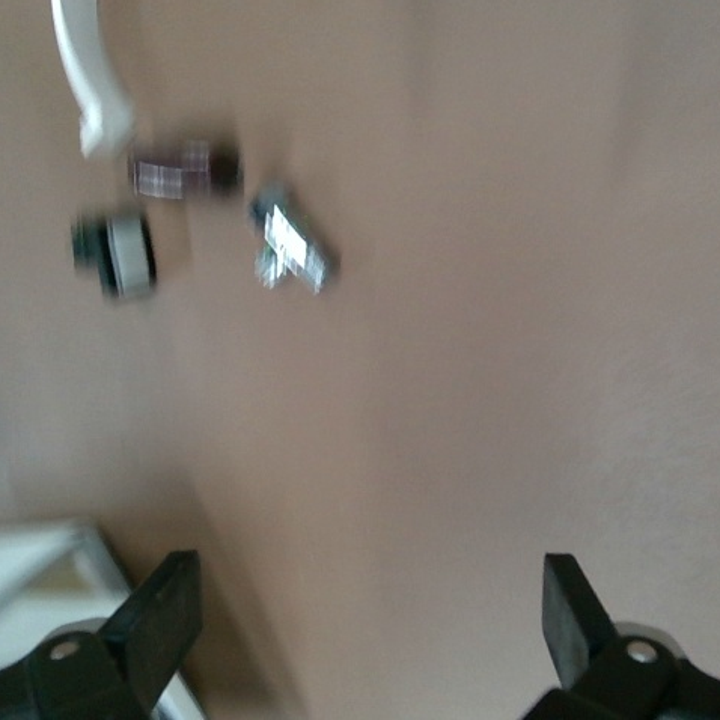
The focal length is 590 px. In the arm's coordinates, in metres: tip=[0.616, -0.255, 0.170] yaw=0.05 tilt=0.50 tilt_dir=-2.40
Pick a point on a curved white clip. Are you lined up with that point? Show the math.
Curved white clip: pixel (107, 121)
Going straight down, the gripper lands at: (515, 360)
Gap right in the picture ≈ -0.244 m
Gap up in the picture ≈ 0.126 m
Picture right, in the arm's axes = (cos(yaw), sin(yaw)) = (cos(0.05), sin(0.05)) = (0.999, 0.050)
Picture up, in the arm's axes = (-sin(yaw), cos(yaw)) = (-0.050, 0.999)
Move = gap right * picture right + gap up * picture up = -0.244 * (0.999, 0.050) + 0.126 * (-0.050, 0.999) = (-0.250, 0.114) m
Goal = tip + move = (0.616, -0.255) + (-0.250, 0.114) = (0.366, -0.141) m
Distance to move = sqrt((-0.250)^2 + 0.114^2) = 0.275 m
Lined up (within 0.02 m)? 0.275 >= 0.02, so no
